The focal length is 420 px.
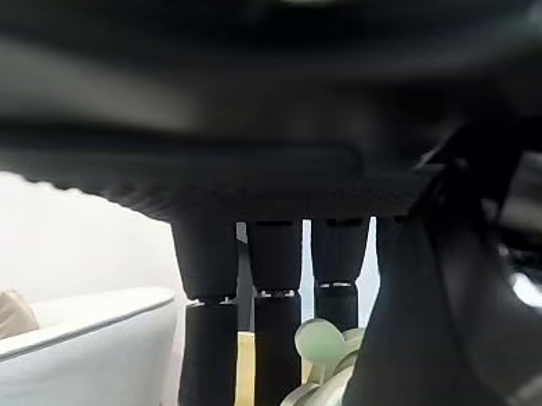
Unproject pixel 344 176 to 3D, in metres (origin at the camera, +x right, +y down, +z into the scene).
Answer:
(0.011, -0.004, 0.064)

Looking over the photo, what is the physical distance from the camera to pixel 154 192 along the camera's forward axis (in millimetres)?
74

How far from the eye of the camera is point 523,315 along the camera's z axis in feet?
0.140

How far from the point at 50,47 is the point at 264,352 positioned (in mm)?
118

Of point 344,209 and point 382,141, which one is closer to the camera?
point 382,141

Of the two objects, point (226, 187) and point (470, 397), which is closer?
point (470, 397)

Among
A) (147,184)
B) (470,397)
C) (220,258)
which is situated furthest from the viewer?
(220,258)

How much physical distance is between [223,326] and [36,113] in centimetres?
9.9

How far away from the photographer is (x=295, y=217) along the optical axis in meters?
0.088

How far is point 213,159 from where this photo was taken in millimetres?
62

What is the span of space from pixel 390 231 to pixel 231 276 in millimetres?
60

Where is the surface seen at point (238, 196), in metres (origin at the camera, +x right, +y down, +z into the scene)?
(-0.006, -0.001, 0.077)

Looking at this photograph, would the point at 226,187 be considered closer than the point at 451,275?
No

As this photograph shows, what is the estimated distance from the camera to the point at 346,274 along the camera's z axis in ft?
0.458

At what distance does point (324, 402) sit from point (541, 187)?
0.061 m

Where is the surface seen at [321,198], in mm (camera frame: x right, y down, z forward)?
(9, -1, 76)

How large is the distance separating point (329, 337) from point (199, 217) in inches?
2.34

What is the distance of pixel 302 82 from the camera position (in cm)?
5.2

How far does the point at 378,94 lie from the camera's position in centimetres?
5.2

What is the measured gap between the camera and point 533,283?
0.045 meters

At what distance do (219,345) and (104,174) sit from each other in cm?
9.0

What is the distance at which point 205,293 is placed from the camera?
13.9 centimetres

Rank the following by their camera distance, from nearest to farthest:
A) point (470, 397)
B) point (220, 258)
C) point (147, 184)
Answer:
point (470, 397), point (147, 184), point (220, 258)
